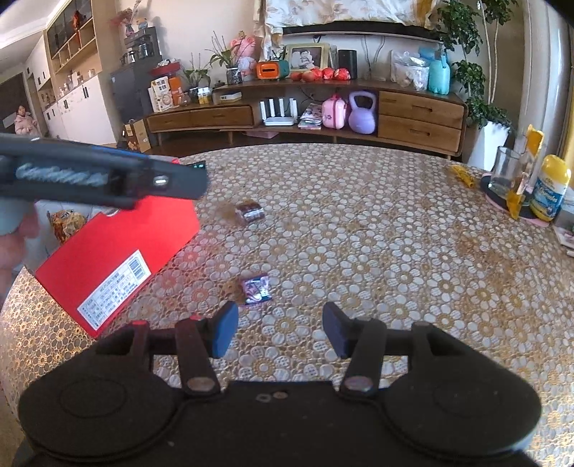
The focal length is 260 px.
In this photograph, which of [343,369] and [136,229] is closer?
[343,369]

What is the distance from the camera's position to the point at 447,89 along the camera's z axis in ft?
3.717

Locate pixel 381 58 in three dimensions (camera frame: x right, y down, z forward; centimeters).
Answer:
(66.6, -123.8, 137.3)

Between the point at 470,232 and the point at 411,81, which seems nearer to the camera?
the point at 470,232

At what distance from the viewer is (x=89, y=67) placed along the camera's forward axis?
7.306 feet

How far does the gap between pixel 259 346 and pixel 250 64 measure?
6.692 feet

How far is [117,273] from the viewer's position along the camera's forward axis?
0.248m

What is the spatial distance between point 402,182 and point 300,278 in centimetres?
26.2

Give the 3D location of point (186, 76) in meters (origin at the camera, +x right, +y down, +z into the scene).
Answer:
(-0.843, -1.504, 1.951)

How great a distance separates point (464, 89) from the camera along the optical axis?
114.5 centimetres

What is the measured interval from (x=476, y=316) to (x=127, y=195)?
0.295 metres

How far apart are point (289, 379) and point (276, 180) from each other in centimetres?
32.9

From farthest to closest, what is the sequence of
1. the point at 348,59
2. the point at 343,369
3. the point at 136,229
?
1. the point at 348,59
2. the point at 136,229
3. the point at 343,369

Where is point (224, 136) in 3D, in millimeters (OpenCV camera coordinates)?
(-480, -912, 2102)

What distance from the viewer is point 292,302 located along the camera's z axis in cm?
25.3

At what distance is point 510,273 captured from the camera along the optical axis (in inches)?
9.32

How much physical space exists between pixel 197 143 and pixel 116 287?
6.984ft

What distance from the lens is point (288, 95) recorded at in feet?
5.539

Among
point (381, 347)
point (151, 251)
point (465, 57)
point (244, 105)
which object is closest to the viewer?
point (381, 347)

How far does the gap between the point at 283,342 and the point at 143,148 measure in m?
2.591

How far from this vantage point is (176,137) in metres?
2.333

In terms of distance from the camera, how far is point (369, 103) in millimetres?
1373

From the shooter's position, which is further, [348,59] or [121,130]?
[121,130]
